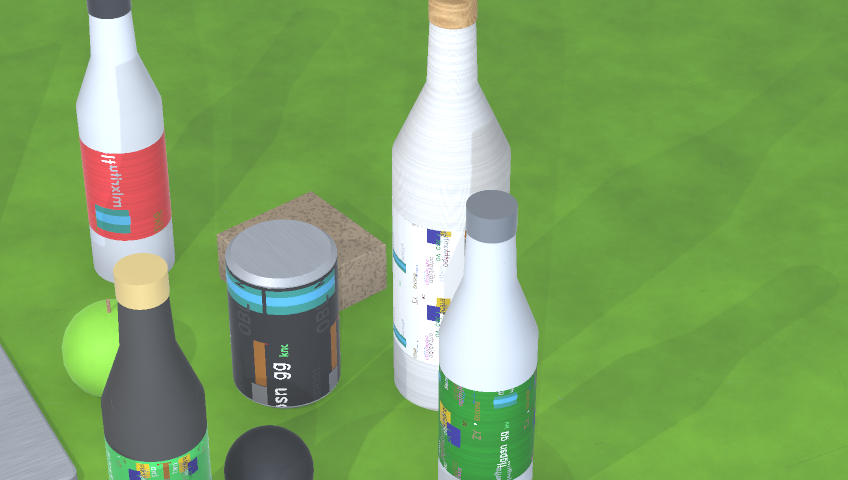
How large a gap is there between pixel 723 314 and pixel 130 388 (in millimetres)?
497

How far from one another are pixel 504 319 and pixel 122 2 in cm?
37.1

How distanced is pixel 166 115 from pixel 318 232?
0.363 meters

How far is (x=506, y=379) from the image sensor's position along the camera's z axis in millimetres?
1253

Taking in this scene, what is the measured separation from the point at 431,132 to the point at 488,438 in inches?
7.58

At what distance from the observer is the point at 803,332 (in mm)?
1488

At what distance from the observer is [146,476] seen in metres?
1.212

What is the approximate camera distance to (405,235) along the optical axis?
1348 mm

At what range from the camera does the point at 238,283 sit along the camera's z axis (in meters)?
1.367

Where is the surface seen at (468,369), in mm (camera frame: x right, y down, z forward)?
(26, 77, 1250)

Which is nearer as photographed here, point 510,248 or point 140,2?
point 510,248

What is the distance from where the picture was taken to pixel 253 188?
1.632 m

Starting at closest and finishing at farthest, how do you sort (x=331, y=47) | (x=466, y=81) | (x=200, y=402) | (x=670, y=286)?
(x=200, y=402) < (x=466, y=81) < (x=670, y=286) < (x=331, y=47)

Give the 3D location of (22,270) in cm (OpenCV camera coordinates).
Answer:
(-29.6, 2.2, 154.6)

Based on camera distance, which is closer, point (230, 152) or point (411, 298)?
point (411, 298)

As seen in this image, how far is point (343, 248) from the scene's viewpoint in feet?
4.921

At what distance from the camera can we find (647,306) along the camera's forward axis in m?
1.512
